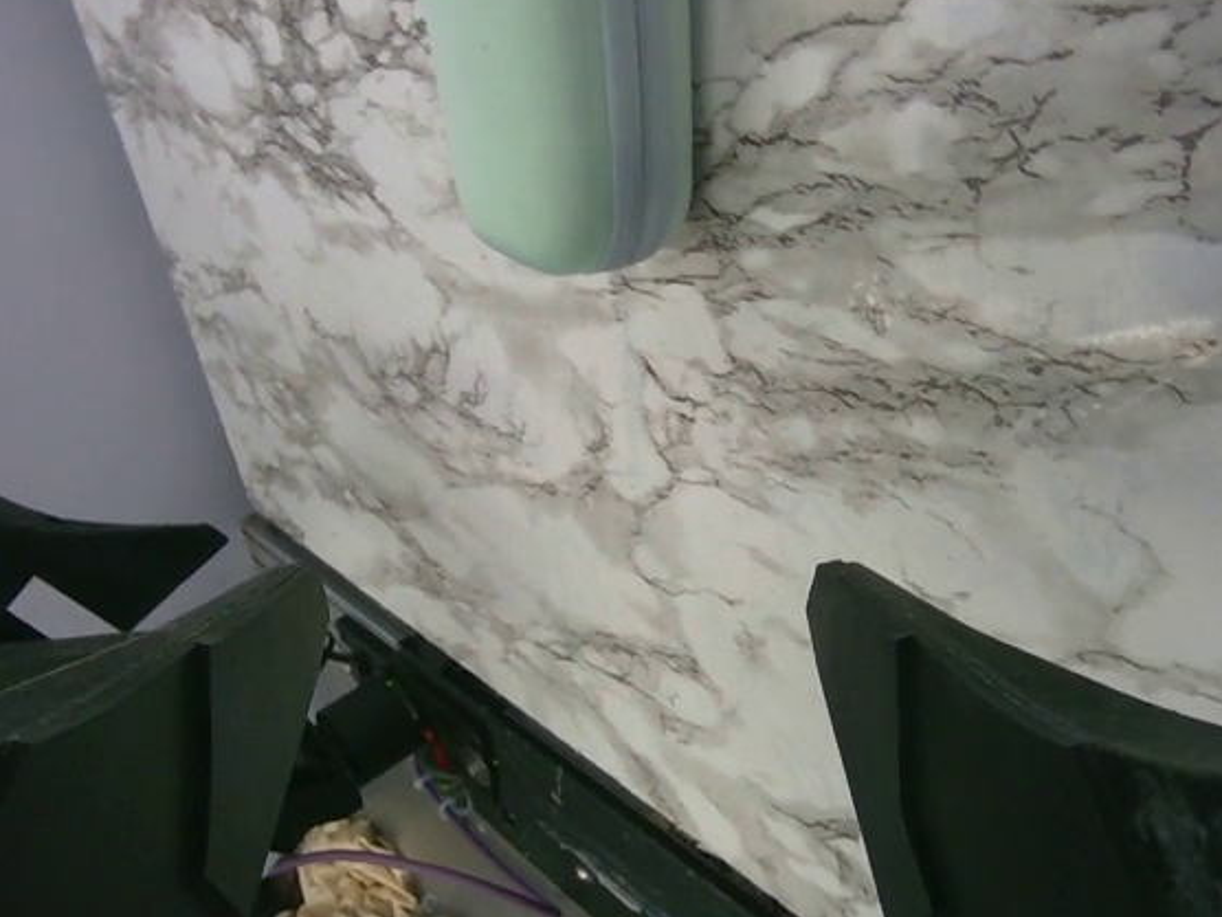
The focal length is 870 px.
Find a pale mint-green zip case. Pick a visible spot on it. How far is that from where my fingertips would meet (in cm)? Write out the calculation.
Where the fingertips would meet: at (566, 581), depth ≈ 14.9 cm
Pale mint-green zip case: at (559, 31), depth ≈ 19.5 cm
Ahead = object depth - fingertip depth = 19.5 - 14.9 = 4.6 cm
Right of the fingertips ≈ -0.3 cm
Down from the fingertips ≈ -11.8 cm
Total distance = √(ahead² + right² + down²) = √(4.6² + (-0.3)² + (-11.8)²) = 12.7 cm
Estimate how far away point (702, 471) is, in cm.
29.8
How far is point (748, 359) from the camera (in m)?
0.262
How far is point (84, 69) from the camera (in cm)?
62.3
